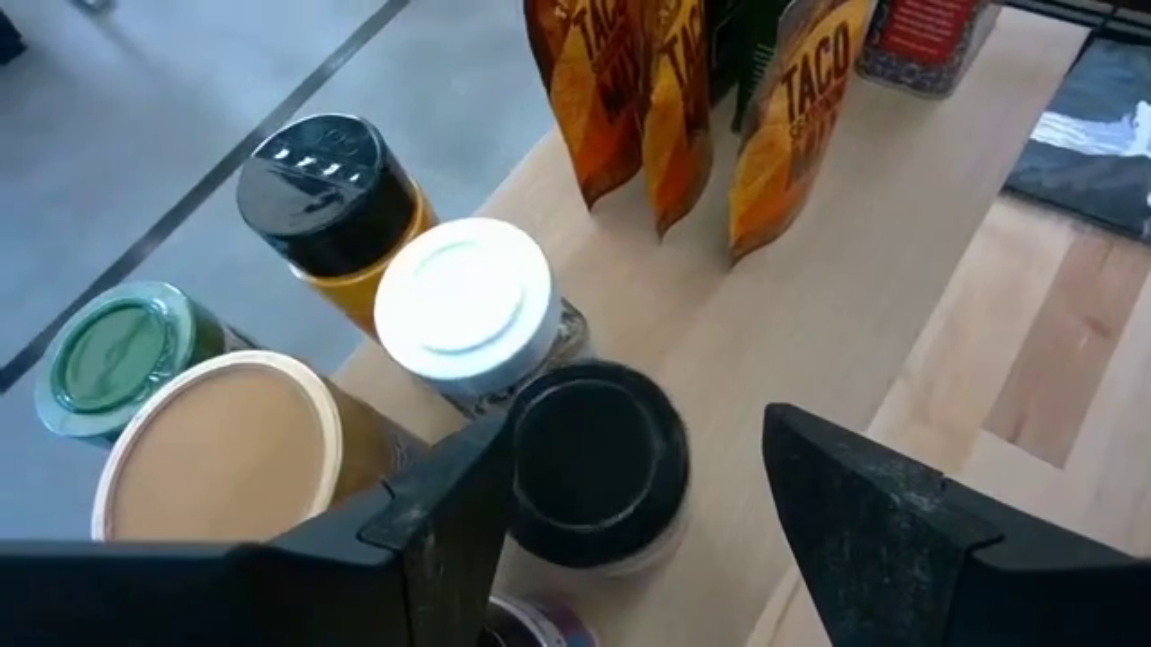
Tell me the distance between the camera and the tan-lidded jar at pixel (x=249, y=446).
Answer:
about 5.1 inches
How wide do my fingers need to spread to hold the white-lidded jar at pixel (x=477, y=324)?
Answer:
about 1.7 inches
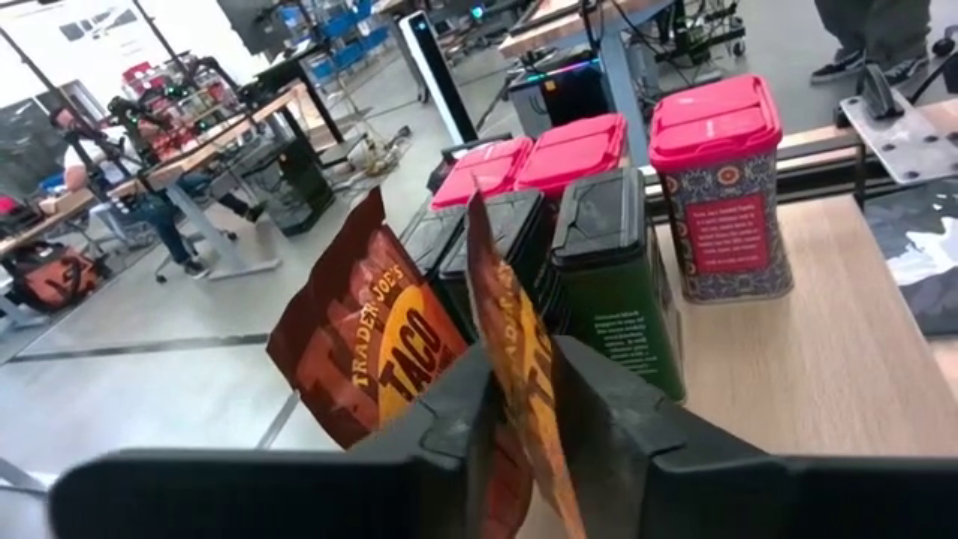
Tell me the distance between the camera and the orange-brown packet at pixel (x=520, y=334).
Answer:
about 4.0 inches
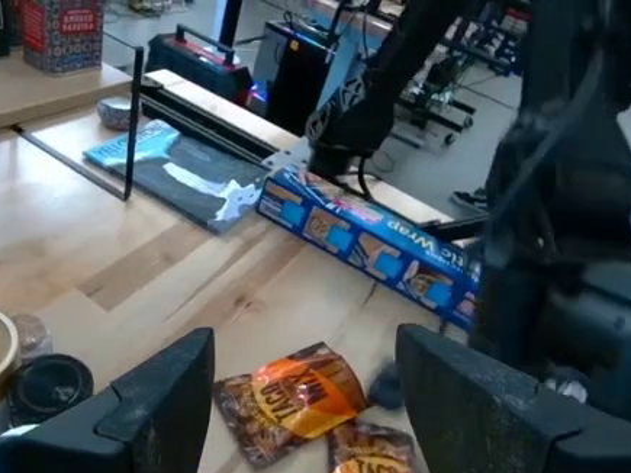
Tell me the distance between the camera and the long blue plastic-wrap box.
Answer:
about 21.3 inches
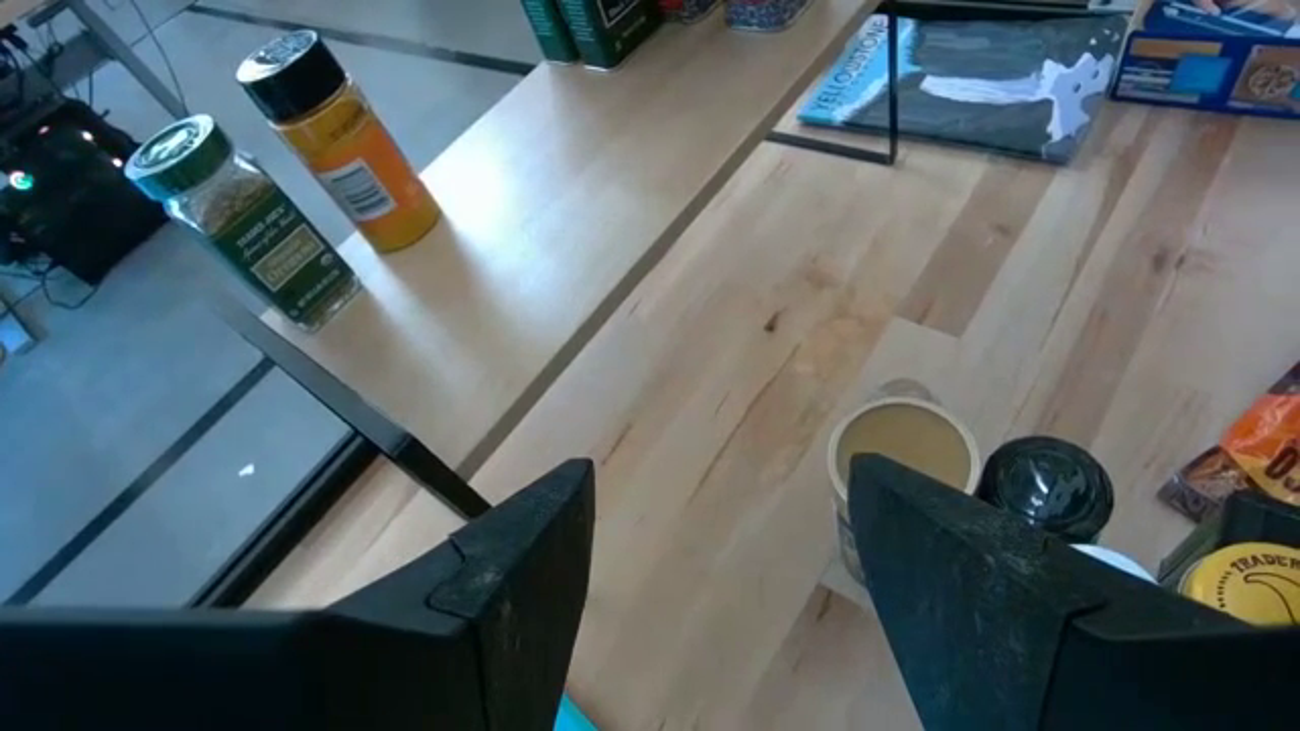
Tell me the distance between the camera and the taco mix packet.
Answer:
about 12.3 inches
